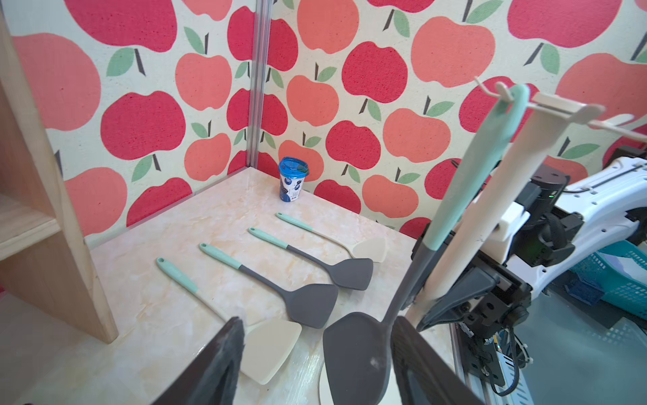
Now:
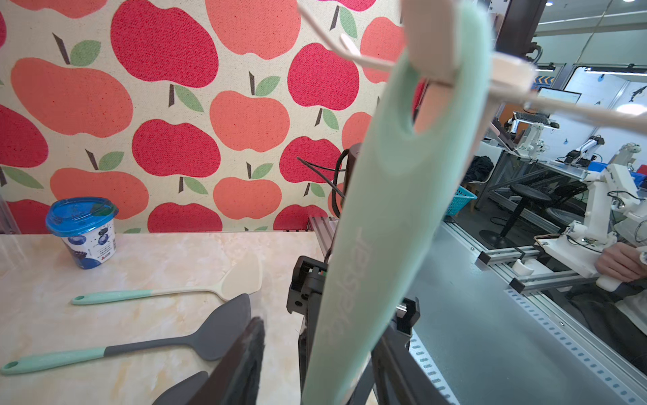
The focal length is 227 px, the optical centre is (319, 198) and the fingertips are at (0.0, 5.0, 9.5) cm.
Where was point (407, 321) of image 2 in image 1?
[508, 295]
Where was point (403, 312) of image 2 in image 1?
[507, 285]
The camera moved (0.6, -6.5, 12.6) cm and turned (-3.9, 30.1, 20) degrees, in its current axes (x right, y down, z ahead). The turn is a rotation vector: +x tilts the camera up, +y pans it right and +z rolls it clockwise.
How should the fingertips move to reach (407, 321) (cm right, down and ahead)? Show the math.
Same point in image 1: (508, 295)
Lens distortion: small
Corrected for the turn = (508, 295) rotated by (3.9, -30.1, -20) degrees = (371, 222)
Shift in y = 222 - 321 = -99 px
Pixels from centre = 222 - 198 = 24 px
Depth = (focal length * move down - pixels from centre * move ahead) / shift = (227 * (-6.5) - 24 * 12.6) / (-99) = (-1475.5 - 302.4) / (-99) = -1777.9 / (-99) = 18.0 cm
Right of the camera ~ 7.0 cm
Down from the camera ~ 9.2 cm
Offset = (right, down, depth) - fingertips = (7.0, 9.2, 18.0) - (0.0, 5.0, 9.5) = (7.0, 4.2, 8.5) cm
Would closing now pinch that exact spot? no
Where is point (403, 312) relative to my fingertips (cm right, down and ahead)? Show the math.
Same point in image 1: (507, 285)
Lens distortion: small
Corrected for the turn = (507, 285) rotated by (3.9, -30.1, -20) degrees = (368, 215)
Shift in y = 215 - 312 = -97 px
Pixels from centre = 215 - 198 = 17 px
Depth = (focal length * move down - pixels from centre * move ahead) / shift = (227 * (-6.5) - 17 * 12.6) / (-97) = (-1475.5 - 214.2) / (-97) = -1689.7 / (-97) = 17.4 cm
Right of the camera ~ 6.5 cm
Down from the camera ~ 8.2 cm
Offset = (right, down, depth) - fingertips = (6.5, 8.2, 17.4) - (0.0, 5.0, 9.5) = (6.5, 3.2, 7.9) cm
Would closing now pinch that exact spot? no
